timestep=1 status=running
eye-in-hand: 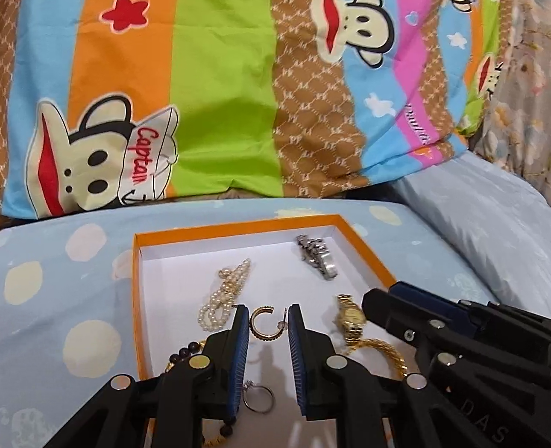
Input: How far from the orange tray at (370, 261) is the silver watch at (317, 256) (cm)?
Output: 5.2
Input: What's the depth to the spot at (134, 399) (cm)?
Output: 5.6
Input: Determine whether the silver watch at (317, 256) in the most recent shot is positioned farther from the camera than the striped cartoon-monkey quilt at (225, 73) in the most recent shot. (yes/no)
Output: no
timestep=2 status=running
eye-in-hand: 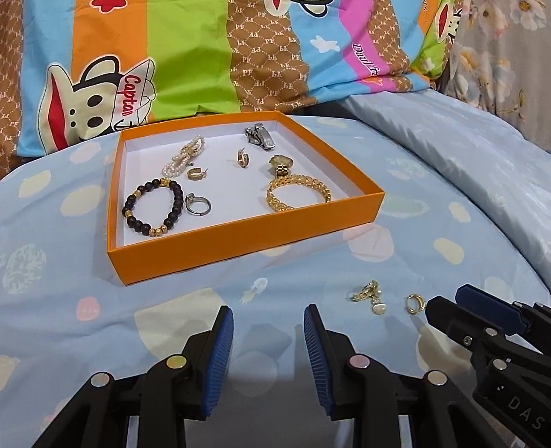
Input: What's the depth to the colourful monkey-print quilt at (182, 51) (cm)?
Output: 34.8
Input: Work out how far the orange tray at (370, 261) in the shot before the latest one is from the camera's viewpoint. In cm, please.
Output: 23.6
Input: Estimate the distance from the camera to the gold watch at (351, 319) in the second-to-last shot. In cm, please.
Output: 19.1
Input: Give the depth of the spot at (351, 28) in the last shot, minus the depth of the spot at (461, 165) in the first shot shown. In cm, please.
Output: -8.8
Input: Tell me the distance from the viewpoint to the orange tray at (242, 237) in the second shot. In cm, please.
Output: 16.5
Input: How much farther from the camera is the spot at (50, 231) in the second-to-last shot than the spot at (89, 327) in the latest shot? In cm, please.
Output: 9.1
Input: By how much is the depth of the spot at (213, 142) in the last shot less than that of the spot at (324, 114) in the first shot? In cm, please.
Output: 7.3
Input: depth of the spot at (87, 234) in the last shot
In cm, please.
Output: 17.4
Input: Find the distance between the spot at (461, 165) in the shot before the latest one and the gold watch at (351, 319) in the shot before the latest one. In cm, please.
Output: 62.0
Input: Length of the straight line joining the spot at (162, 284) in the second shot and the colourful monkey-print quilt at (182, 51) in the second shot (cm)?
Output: 38.8
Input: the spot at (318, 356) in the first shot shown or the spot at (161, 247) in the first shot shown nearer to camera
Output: spot at (318, 356) in the first shot shown
